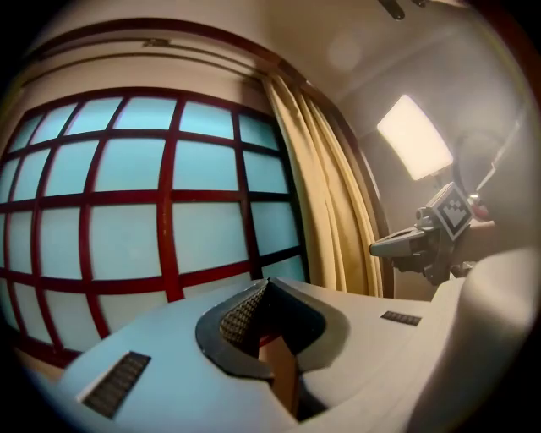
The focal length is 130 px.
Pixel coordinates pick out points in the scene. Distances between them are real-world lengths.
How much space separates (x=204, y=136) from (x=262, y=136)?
32.2cm

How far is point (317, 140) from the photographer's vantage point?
24.24 inches

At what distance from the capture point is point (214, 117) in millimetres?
496

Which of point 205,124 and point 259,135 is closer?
point 205,124

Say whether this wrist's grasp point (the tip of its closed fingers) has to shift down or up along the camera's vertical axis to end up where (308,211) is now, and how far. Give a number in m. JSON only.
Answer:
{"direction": "up", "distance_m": 0.066}

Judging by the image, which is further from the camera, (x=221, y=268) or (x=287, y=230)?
(x=287, y=230)

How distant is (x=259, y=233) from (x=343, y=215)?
1.358ft

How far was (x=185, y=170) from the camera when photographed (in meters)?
0.385

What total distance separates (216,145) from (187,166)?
164mm

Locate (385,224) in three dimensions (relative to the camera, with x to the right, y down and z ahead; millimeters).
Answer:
(691, 60, 607)

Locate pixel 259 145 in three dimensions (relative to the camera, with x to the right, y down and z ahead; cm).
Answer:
(-5.3, -36.0, 61.0)

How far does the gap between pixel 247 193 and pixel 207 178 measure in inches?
6.35

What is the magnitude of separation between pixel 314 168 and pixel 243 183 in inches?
11.53

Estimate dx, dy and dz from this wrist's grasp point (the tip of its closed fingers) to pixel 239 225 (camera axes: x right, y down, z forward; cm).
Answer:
(-11.6, -1.4, 34.6)

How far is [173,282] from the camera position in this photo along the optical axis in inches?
11.39

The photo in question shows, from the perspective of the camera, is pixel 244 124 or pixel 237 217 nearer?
pixel 237 217

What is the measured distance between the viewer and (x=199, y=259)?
351 mm

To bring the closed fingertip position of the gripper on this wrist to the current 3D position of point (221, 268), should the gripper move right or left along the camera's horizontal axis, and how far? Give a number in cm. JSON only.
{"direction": "left", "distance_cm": 16.2}

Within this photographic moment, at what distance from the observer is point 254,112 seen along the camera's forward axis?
2.127ft

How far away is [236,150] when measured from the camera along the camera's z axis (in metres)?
0.524

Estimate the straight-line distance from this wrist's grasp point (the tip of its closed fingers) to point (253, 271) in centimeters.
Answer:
36.8

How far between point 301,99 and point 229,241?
1.008 m

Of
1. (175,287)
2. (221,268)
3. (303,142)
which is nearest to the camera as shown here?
(175,287)

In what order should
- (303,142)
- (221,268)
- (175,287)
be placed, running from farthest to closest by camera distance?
(303,142), (221,268), (175,287)

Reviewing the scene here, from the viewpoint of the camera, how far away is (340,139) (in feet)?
2.434

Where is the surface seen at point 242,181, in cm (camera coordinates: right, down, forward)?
(-11.0, -13.5, 50.3)

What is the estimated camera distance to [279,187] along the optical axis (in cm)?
61.6
